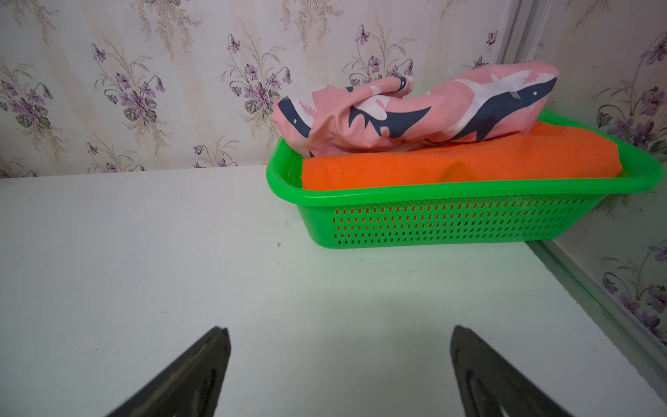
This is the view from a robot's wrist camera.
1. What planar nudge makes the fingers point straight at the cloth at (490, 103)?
172 mm to the right; 69 mm up.
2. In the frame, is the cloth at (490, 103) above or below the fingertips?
Above.
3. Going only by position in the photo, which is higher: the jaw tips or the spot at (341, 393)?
The jaw tips.
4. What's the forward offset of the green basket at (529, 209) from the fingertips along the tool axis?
140 mm.
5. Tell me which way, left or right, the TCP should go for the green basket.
Right.
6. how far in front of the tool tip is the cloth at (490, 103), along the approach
220 mm.
